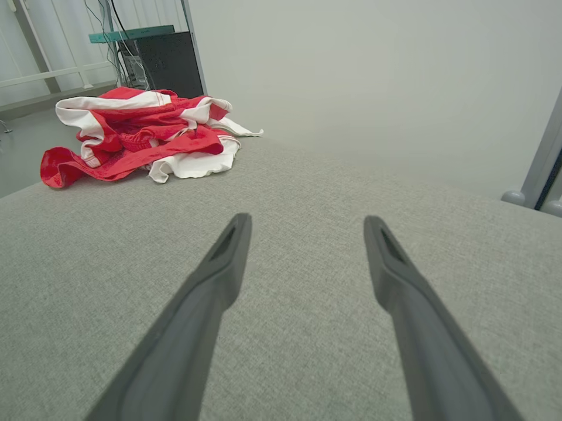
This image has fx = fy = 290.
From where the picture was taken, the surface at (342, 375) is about 15.6 cm away.
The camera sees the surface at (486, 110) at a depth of 47.5 cm.
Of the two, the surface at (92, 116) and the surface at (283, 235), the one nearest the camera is the surface at (283, 235).
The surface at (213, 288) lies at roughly 7.8 cm from the camera.
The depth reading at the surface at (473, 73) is 46.5 cm.
